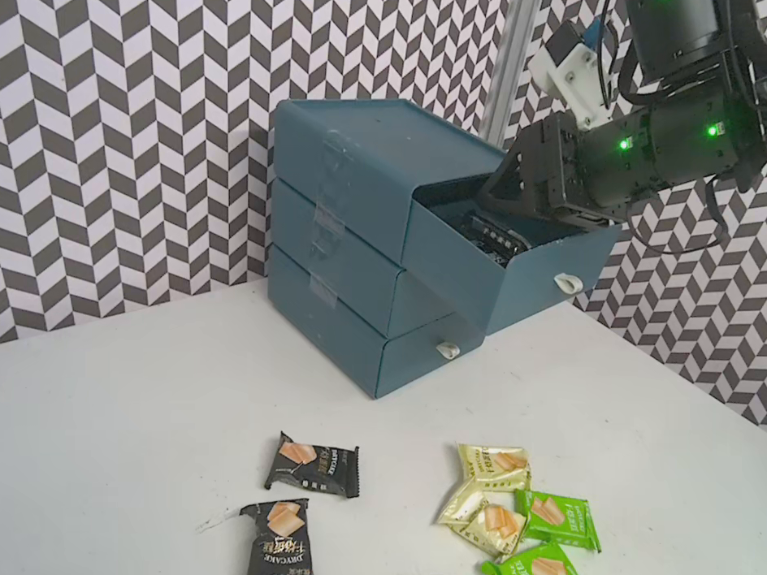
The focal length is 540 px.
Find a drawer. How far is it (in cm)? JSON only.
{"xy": [374, 287], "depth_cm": 52.4}
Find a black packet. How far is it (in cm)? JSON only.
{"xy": [321, 467], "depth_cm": 48.9}
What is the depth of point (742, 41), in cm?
31.9
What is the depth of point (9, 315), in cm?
52.7
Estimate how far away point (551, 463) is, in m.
0.57
